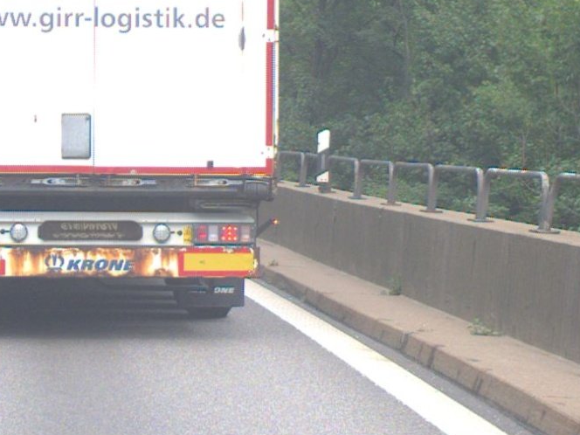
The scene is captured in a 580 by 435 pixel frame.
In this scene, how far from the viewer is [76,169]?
785 inches

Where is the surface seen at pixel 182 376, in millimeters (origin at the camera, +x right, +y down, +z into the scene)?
(-647, 954, 18144)

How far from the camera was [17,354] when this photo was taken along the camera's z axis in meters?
19.5

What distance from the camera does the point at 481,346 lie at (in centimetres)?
1878

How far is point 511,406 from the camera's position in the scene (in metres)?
16.3

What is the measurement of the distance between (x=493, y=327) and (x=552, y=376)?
4233 mm

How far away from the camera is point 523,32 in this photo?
4628cm

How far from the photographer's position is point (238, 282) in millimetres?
20196

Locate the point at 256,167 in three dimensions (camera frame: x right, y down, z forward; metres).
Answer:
(-0.23, -0.33, 20.06)

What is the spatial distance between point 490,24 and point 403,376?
1316 inches

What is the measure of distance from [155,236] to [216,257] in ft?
1.51

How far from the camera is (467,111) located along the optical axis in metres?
52.2

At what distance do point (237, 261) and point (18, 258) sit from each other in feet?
4.86

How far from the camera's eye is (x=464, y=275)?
23.2 metres

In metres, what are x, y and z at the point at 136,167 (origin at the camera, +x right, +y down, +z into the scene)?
(-1.02, -0.33, 19.91)

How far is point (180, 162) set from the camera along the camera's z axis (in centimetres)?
2001
